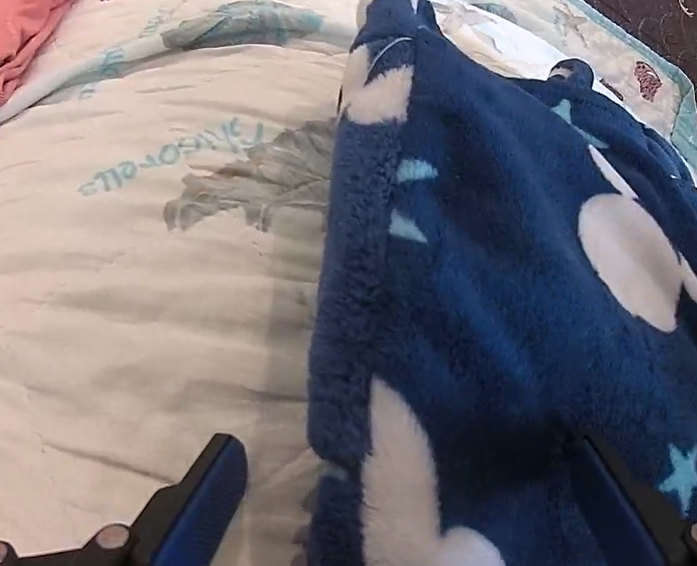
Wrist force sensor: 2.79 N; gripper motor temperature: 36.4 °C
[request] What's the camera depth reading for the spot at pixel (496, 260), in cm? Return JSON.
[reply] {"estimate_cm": 11}
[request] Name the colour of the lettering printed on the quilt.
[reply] Teal
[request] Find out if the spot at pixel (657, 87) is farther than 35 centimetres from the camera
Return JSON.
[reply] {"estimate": true}
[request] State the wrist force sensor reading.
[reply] 2.79 N
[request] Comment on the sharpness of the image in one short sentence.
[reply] The image is somewhat soft, with fine details slightly blurred.
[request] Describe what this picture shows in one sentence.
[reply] A dark blue fleece item with white shapes and light blue stars lies on a cream quilt printed with leaves and lettering, with two gripper fingers at the bottom edge.
